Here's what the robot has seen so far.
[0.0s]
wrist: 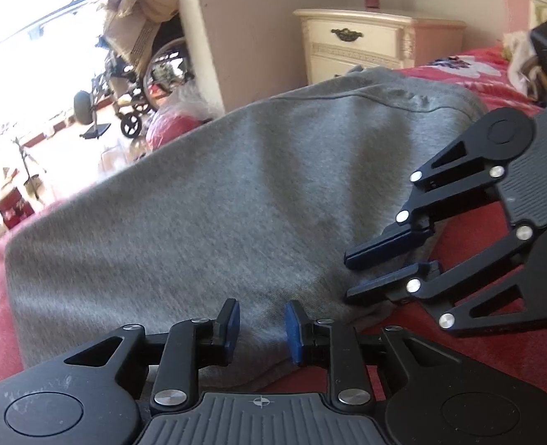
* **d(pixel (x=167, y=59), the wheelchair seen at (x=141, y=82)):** 18.7 cm
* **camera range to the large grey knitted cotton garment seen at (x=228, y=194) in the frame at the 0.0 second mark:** 24.4 cm
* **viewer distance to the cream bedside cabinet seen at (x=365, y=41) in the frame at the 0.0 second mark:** 89.0 cm
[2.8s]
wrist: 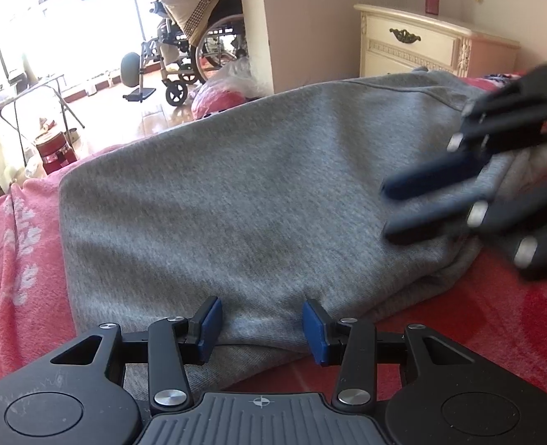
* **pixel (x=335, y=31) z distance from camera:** 120.3 cm
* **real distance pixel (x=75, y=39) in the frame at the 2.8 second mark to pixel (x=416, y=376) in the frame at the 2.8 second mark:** 305.3 cm
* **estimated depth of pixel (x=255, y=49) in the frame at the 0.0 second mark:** 122.7 cm
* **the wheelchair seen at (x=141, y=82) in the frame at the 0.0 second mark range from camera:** 142.5 cm
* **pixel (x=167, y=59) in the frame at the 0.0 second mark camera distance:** 145.5 cm
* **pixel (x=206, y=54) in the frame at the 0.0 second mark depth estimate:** 118.9 cm
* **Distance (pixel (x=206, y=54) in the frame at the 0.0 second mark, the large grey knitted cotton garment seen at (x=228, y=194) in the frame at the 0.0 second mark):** 120.5 cm
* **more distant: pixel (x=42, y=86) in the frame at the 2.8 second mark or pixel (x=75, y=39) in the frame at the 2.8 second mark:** pixel (x=75, y=39) in the frame at the 2.8 second mark
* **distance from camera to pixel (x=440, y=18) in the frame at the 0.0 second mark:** 79.9 cm
